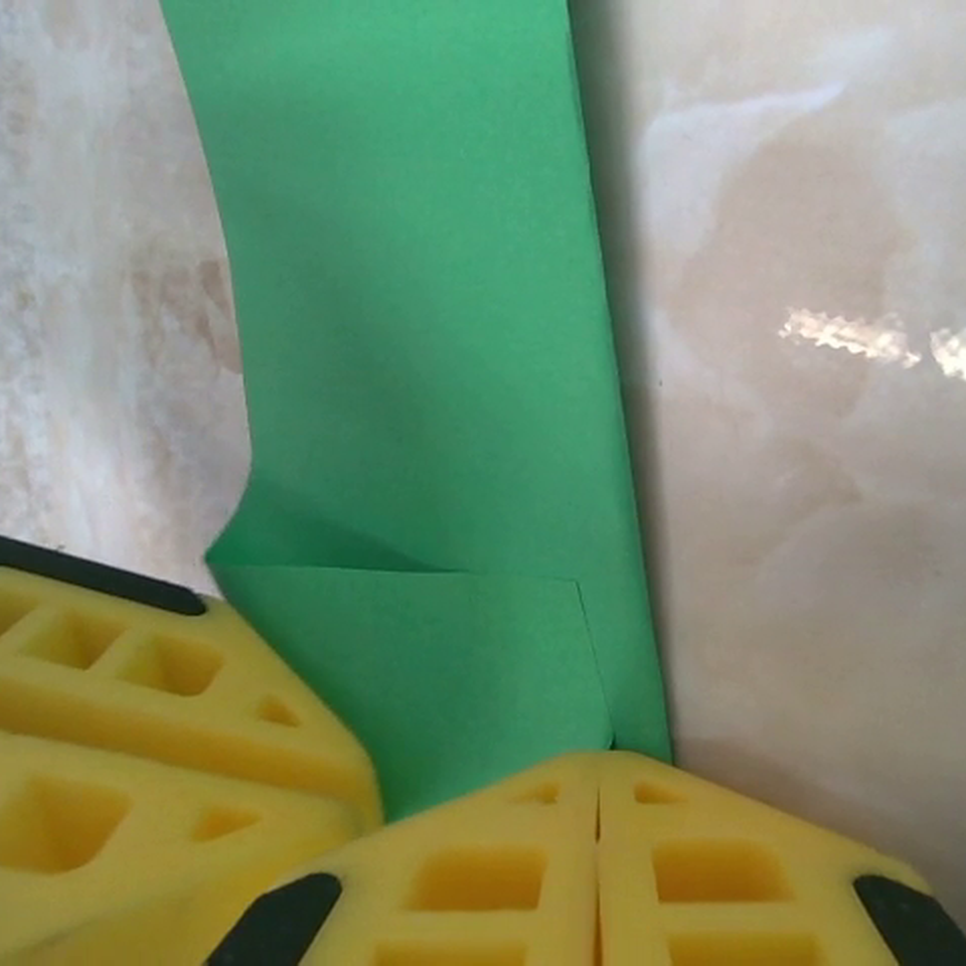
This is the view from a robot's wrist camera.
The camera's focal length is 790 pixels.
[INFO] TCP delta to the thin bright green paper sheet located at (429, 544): Left by 2.3 centimetres; up by 1.9 centimetres; forward by 2.5 centimetres
